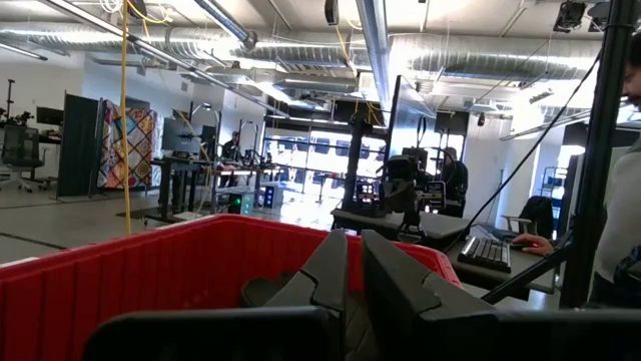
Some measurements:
Which lies at the greater depth: pixel (151,287) or pixel (262,43)?
pixel (262,43)
what is distance of pixel (397,144) to the camera
In meters, please. Just the number.
1.21
Based on this photo, what's the distance between pixel (574,56) and pixel (112,183)? In meters, please. Just the number.
6.58
How far apart, point to point, are pixel (33,82) and pixel (397,144)? In meters, please. Just the number.
6.03
Estimate how far from the lens pixel (112,183) is. In meters, please. Just the number.
5.17
What's the distance to pixel (390,224) from the camera position? In meters, please. Just the number.
1.15
Pixel (574,56) is how far from the camera? In meters, please. Just the number.
3.64
Measure the straight-line distance from pixel (262,43) to pixel (151,287). In meters, please. Just the number.
4.51
